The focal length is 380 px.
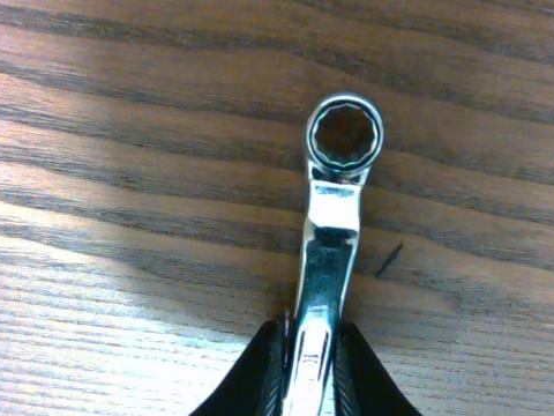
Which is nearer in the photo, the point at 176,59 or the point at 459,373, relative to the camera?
the point at 176,59

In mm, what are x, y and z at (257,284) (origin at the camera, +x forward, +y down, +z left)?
(95, 19, 5)

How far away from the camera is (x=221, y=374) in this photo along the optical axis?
0.105 m

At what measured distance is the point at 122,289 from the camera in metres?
0.099

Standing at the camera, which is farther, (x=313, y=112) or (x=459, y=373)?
(x=459, y=373)

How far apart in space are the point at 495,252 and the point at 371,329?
0.122 ft

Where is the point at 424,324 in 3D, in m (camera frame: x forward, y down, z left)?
(0.096, 0.031, -0.039)

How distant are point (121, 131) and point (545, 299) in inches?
4.38

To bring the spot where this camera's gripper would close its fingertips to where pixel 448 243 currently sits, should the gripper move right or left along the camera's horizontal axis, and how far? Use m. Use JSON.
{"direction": "right", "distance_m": 0.034}

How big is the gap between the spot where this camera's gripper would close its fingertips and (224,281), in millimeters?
26

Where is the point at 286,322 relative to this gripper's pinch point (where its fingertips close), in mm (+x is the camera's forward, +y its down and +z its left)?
(3, -4, 5)

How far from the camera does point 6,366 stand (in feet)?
0.359

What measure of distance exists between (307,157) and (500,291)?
61mm

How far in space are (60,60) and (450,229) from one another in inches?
3.69

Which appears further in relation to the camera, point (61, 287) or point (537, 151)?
point (61, 287)

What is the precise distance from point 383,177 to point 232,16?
46 mm

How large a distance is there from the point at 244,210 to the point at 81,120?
4.0 centimetres

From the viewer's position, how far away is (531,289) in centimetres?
9.0

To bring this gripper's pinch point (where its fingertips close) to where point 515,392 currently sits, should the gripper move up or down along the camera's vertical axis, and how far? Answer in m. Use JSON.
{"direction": "down", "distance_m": 0.019}

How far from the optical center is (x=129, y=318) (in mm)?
101

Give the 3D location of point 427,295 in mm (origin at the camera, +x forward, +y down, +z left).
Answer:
(93, 22, -39)

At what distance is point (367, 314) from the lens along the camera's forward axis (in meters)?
0.096

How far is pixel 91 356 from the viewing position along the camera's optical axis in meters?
0.106

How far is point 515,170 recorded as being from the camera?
0.265ft

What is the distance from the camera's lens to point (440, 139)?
0.080 meters
